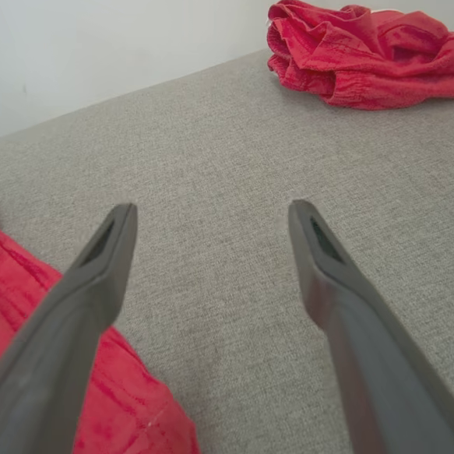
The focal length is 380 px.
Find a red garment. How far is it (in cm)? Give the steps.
Position in the image: (383, 59)
Endpoints: (391, 107), (401, 13)
Size in the image = √((401 − 391)² + (107 − 13)²) = 95 px
Real size ≈ 6.8 cm
Depth = focal length × real size / size in the image = 380 × 6.8 / 95 = 27.2 cm
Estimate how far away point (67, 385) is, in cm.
6.8
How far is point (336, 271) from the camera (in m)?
0.086
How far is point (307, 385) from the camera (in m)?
0.150
